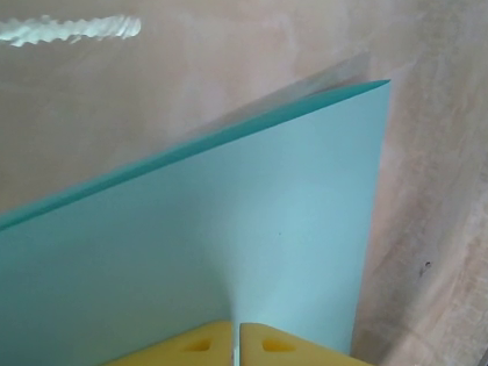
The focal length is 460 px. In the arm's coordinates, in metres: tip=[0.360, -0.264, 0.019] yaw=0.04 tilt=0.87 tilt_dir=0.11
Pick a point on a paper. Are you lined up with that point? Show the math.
Paper: pixel (244, 225)
Spot straight below the gripper: (226, 337)
Error right in the image ≈ 0.005 m
Error up in the image ≈ 0.025 m
Image right, in the arm's axes = (cos(yaw), sin(yaw)) = (cos(0.04), sin(0.04)) = (0.999, 0.040)
Image up, in the arm's axes = (-sin(yaw), cos(yaw)) = (-0.040, 0.999)
Move = error right × image right + error up × image up = 0.005 × (0.999, 0.040) + 0.025 × (-0.040, 0.999) = (0.004, 0.025) m
Goal = tip + move = (0.360, -0.264) + (0.004, 0.025) = (0.364, -0.239) m
Distance to move = √(0.004² + 0.025²) = 0.025 m
Lined up (within 0.02 m)? 0.025 ≥ 0.02, so no
